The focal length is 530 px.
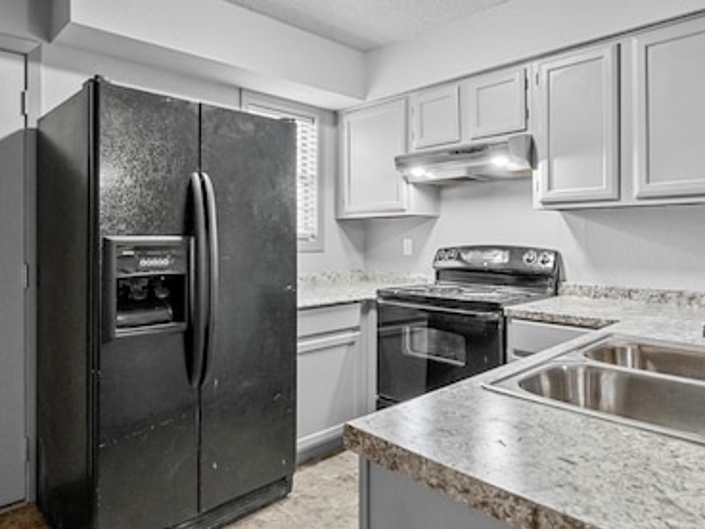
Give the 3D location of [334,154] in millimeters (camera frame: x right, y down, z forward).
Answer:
(-145, -826, 3925)

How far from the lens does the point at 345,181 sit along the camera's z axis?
150 inches

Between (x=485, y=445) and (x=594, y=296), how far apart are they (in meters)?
2.36

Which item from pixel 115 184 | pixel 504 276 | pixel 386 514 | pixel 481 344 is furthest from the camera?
pixel 504 276

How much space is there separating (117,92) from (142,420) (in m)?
1.20

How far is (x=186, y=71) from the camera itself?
2872 millimetres

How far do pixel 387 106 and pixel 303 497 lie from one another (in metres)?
2.42

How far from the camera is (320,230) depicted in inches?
150

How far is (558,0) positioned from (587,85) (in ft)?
1.54

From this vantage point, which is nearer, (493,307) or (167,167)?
(167,167)

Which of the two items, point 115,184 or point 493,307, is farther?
point 493,307

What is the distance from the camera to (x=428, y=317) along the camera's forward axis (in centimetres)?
292

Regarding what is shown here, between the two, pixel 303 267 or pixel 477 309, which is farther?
pixel 303 267

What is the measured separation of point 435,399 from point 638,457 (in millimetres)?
370

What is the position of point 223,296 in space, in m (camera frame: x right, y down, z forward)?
(-0.54, 0.13, 2.18)

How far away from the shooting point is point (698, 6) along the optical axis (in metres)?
2.29

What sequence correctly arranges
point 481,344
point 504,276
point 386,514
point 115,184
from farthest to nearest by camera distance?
point 504,276
point 481,344
point 115,184
point 386,514

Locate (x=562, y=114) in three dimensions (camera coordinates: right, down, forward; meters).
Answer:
(1.05, -0.76, 2.72)

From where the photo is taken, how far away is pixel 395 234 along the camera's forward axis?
3931 mm

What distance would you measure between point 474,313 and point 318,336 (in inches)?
31.8

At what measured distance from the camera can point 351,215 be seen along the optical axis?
150 inches

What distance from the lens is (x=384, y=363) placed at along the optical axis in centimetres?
316

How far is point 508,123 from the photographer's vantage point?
294 cm
